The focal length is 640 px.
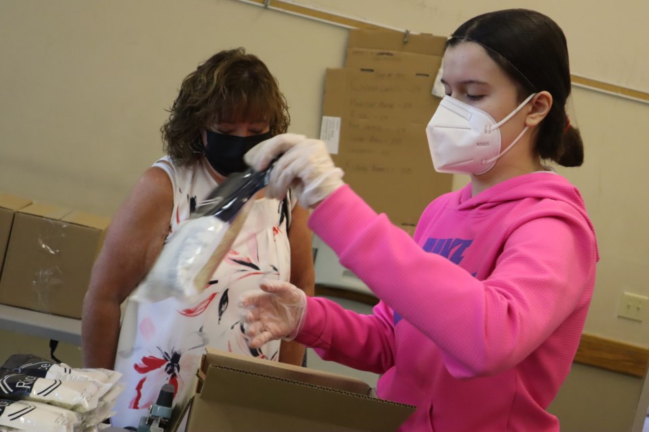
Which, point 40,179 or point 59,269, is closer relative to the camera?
point 59,269

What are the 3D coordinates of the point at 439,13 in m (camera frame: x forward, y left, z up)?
(2.92, -0.52, 0.92)

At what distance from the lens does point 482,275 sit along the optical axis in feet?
2.95

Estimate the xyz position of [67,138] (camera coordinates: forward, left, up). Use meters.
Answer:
(2.74, 1.09, 0.33)

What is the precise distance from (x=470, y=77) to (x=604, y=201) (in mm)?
2379

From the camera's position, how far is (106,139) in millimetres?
2760

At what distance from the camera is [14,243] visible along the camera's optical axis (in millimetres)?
2227

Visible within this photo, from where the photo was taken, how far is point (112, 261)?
1588mm

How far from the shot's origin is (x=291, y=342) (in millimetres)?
1775

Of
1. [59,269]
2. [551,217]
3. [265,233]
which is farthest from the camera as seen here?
[59,269]

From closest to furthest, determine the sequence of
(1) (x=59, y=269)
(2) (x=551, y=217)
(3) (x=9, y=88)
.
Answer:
1. (2) (x=551, y=217)
2. (1) (x=59, y=269)
3. (3) (x=9, y=88)

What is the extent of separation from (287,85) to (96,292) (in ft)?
5.02

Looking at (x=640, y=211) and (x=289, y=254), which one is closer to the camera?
(x=289, y=254)

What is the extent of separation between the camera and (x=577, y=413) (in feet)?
10.1

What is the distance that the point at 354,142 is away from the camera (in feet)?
9.49

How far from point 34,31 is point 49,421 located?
2.15m

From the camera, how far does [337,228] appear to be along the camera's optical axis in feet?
2.49

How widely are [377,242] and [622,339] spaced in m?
2.73

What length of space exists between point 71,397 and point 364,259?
2.03ft

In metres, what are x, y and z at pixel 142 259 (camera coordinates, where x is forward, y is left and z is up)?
(1.60, 0.45, -0.11)

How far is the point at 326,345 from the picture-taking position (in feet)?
3.60

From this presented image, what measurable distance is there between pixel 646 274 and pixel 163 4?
253cm
